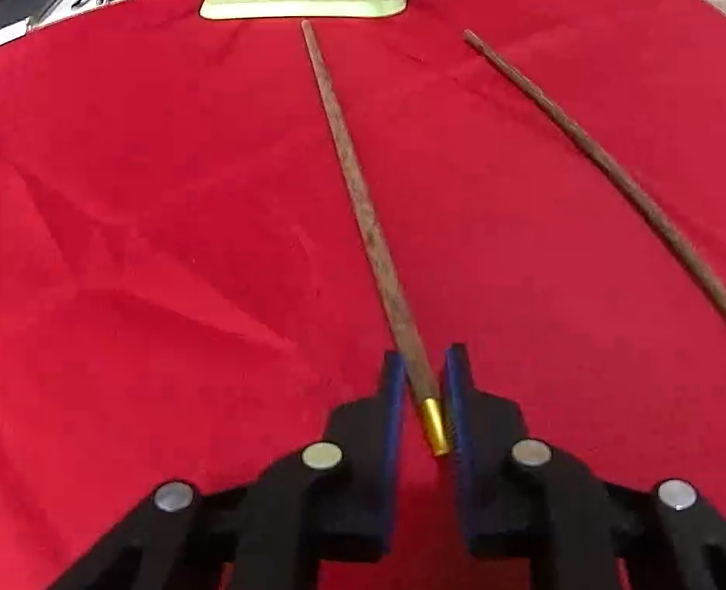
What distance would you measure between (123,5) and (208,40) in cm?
13.8

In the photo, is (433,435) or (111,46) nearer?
(433,435)

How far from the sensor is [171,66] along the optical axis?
0.761 ft

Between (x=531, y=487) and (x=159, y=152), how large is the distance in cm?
19.1

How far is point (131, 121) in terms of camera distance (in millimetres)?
203

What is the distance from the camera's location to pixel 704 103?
0.22m

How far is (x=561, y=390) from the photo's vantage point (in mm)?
129

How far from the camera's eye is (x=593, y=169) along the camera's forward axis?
18.2cm

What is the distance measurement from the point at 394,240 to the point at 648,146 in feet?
0.46

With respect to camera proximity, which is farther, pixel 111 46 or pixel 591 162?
pixel 111 46

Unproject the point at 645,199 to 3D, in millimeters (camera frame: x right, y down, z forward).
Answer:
(117, -38, 169)

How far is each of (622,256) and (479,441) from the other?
0.358 feet

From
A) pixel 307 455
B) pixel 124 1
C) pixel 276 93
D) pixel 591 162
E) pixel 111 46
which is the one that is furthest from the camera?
pixel 124 1

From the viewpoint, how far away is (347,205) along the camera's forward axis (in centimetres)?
17.0

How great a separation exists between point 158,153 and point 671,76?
0.998 feet

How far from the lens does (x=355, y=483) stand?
7.8 cm

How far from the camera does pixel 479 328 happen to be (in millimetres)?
142

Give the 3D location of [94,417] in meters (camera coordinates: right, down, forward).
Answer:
(-0.083, 0.039, 0.126)

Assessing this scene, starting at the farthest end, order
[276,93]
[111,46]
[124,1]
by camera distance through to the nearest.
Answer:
[124,1] → [111,46] → [276,93]

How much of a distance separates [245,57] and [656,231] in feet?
0.74

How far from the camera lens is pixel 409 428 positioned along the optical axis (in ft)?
0.41

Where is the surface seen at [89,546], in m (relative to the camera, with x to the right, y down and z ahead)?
(-0.079, 0.072, 0.104)

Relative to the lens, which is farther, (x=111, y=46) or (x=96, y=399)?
(x=111, y=46)
